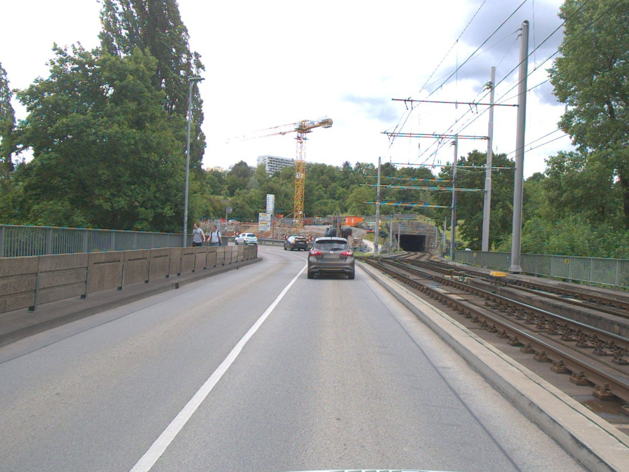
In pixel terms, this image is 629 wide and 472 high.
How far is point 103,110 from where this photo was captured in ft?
104

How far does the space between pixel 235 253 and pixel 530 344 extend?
23.5 meters

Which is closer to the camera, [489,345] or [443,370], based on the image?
[443,370]

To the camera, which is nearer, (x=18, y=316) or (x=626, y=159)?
(x=18, y=316)

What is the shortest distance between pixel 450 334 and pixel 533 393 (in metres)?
3.94

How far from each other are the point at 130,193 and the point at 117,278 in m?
17.3

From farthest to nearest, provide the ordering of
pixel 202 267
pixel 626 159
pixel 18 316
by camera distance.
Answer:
pixel 626 159 > pixel 202 267 > pixel 18 316

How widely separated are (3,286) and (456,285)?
15806 millimetres

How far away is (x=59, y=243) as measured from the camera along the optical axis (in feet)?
57.4

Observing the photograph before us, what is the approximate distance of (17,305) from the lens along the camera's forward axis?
9676mm

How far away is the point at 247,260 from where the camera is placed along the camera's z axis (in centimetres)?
3662

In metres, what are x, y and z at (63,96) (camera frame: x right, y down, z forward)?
(-13.08, -6.95, 34.24)

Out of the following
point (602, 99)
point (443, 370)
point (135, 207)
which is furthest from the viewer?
point (602, 99)

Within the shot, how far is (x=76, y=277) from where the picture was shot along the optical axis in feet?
38.8

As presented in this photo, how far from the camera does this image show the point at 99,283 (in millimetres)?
12987

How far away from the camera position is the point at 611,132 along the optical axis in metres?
54.3

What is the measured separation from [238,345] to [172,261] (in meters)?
10.5

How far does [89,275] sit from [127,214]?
22034 mm

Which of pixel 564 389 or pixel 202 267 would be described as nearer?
pixel 564 389

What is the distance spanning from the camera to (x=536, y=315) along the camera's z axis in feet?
43.7

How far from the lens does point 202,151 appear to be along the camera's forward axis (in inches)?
1986

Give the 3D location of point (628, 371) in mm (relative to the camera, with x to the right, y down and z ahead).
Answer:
(3940, 1626, 7919)

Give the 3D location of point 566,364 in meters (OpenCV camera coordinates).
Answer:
(3.08, 1.50, 7.76)
